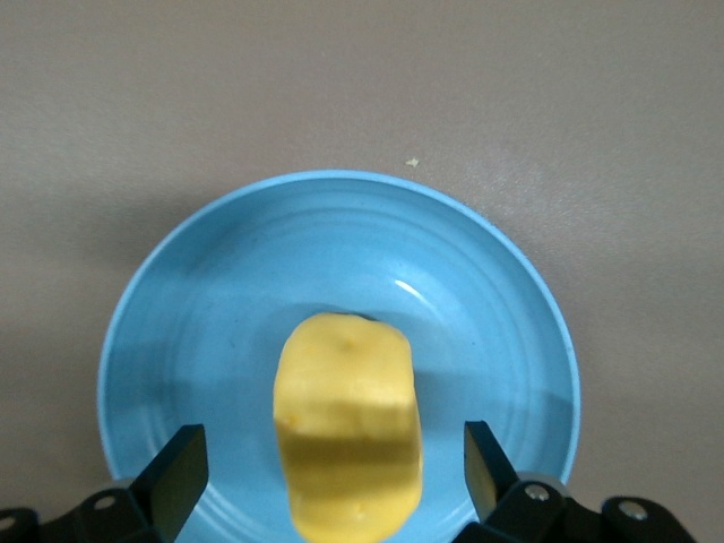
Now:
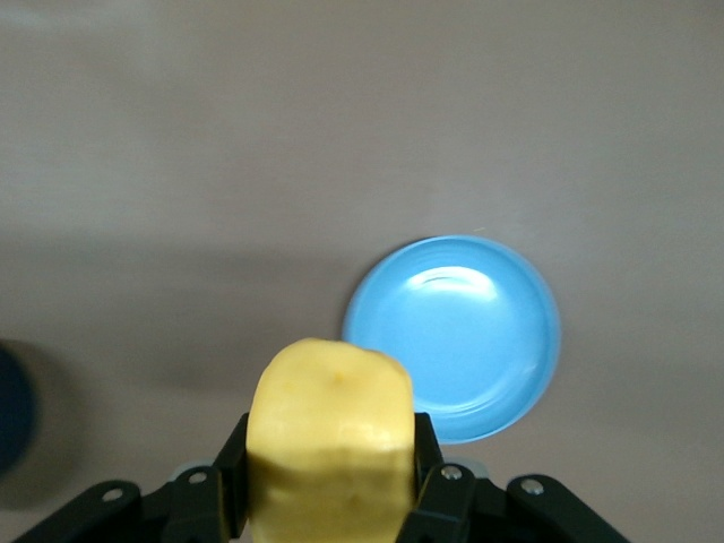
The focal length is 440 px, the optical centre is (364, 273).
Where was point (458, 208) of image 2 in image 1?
[369, 114]
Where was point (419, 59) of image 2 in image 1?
out of view
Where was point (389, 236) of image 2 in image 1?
[217, 178]
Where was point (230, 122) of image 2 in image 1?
out of view
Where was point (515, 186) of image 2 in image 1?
[500, 61]
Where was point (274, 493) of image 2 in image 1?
moved
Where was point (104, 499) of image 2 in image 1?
on the gripper
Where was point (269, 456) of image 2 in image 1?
moved
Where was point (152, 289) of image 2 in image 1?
out of view
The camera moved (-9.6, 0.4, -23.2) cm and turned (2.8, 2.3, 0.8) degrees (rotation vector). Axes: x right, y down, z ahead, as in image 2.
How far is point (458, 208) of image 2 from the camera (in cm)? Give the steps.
Same point in image 1: (369, 114)
Lens distortion: small
Without the rotation = (369, 114) rotated by (-2.8, -2.3, -0.8) degrees = (349, 138)
Shift in x = 349 - 458 = -109 px
Pixels from centre = 349 - 364 = -15 px
Depth = (focal length * move right - pixels from centre * move ahead) / shift = (440 * (-9.6) - (-15) * (-23.2)) / (-109) = (-4224 - 348) / (-109) = -4572 / (-109) = 41.9 cm
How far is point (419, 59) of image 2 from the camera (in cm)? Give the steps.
Same point in image 1: out of view, so can't triangulate
Estimated depth: about 41.2 cm
